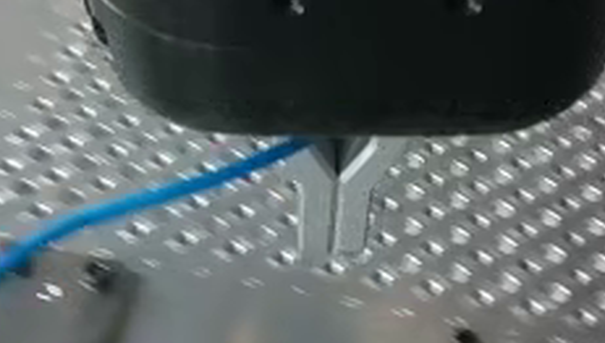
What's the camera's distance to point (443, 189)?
35.7 centimetres.
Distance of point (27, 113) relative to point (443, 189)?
19.0 centimetres.
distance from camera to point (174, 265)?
30.9 centimetres.
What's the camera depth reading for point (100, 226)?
31.6 centimetres.
